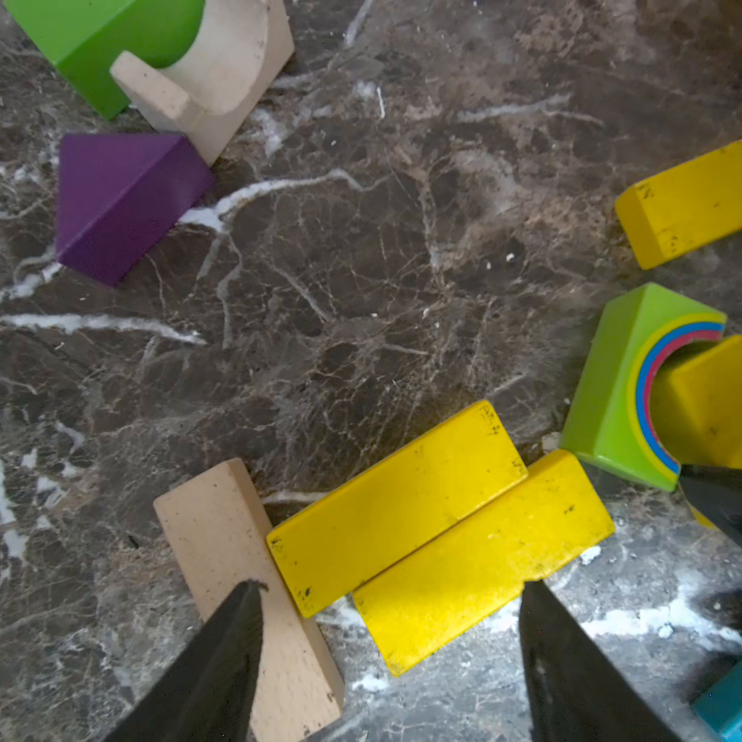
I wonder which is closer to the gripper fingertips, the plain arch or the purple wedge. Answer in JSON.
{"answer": "purple wedge"}
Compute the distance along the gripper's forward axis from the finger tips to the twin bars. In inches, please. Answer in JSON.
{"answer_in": 1.8}
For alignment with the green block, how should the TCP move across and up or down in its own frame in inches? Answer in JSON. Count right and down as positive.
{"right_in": -4.0, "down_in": -4.6}
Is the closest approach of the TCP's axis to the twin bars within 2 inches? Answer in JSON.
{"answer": true}
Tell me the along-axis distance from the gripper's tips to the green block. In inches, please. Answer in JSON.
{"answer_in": 4.6}
